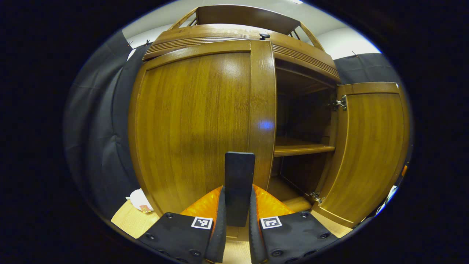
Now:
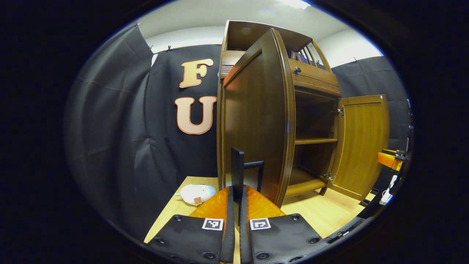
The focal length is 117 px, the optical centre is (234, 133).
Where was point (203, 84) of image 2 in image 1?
hidden
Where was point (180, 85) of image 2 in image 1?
hidden
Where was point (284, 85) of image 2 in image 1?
moved
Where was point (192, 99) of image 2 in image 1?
hidden
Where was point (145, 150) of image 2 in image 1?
[111, 147]
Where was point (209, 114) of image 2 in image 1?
hidden
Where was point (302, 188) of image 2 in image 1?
hidden
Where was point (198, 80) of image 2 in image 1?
hidden
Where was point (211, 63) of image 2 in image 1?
hidden
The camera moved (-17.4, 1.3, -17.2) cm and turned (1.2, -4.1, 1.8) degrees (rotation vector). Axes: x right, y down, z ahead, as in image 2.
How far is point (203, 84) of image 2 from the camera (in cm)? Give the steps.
In image 1: hidden, so can't triangulate
Depth by eye ~ 86.4 cm
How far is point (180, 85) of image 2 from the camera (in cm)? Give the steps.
In image 1: hidden, so can't triangulate
Depth by eye ~ 84.6 cm
